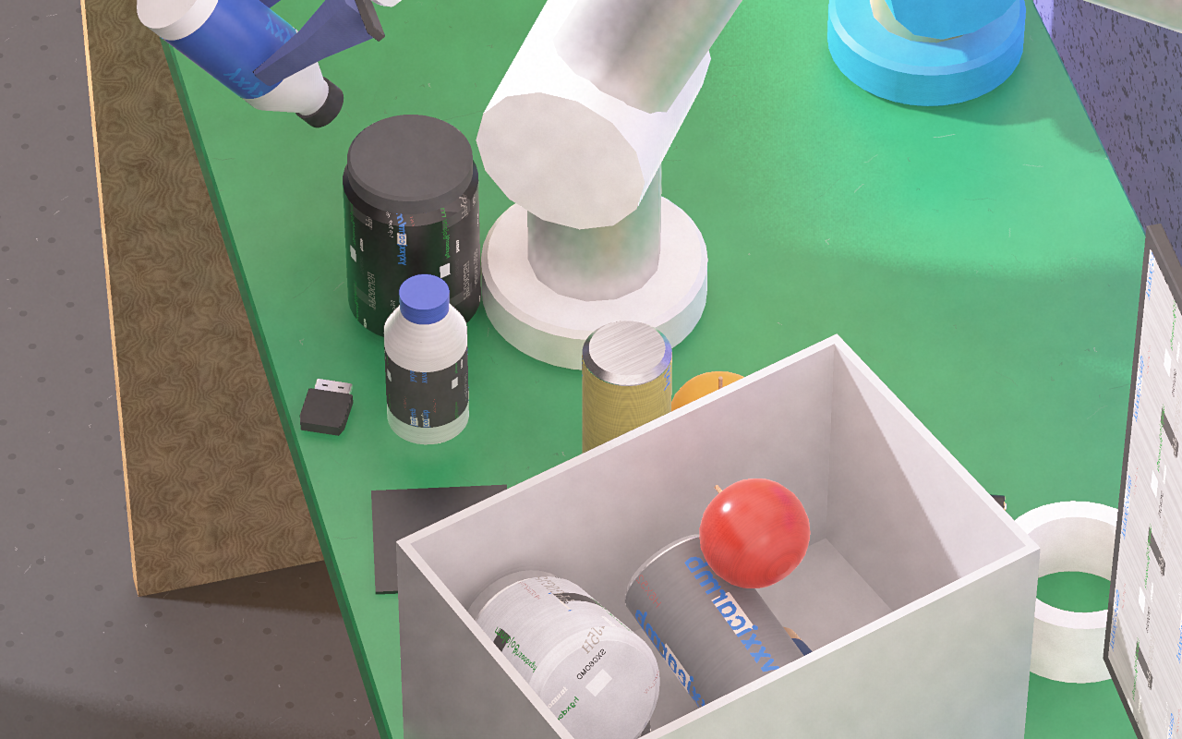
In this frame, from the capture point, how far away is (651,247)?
11.046 feet

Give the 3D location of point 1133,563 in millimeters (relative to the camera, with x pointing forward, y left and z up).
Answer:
(2992, -298, -106)

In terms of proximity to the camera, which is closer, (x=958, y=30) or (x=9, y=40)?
(x=958, y=30)

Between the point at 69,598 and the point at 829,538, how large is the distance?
1.290 m

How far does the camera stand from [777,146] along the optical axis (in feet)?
11.545

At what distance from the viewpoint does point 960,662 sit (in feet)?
10.082

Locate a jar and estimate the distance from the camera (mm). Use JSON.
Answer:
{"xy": [410, 215], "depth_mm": 3315}

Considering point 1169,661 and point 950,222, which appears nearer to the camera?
point 1169,661

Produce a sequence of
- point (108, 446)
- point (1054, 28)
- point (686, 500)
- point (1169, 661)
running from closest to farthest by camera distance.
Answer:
point (1169, 661), point (686, 500), point (1054, 28), point (108, 446)

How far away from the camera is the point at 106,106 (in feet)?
13.254

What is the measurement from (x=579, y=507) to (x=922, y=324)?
376mm

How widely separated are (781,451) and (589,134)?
0.224 metres

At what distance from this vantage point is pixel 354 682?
436.3 centimetres

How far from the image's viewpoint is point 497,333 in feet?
11.159

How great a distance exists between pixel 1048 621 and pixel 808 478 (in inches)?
6.69

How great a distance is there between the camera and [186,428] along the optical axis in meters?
4.304

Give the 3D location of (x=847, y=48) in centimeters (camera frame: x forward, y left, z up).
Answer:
(354.2, -16.7, 20.9)

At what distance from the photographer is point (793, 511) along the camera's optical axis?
3072 millimetres
